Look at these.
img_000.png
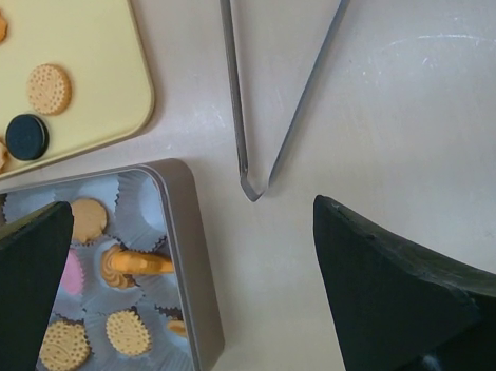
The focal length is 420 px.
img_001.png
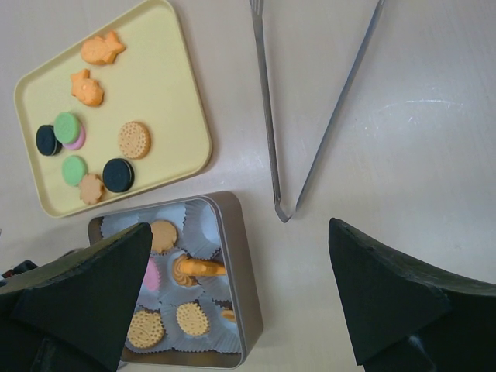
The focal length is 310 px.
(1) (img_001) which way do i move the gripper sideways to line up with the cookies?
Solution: left
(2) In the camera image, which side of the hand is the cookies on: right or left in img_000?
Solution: left
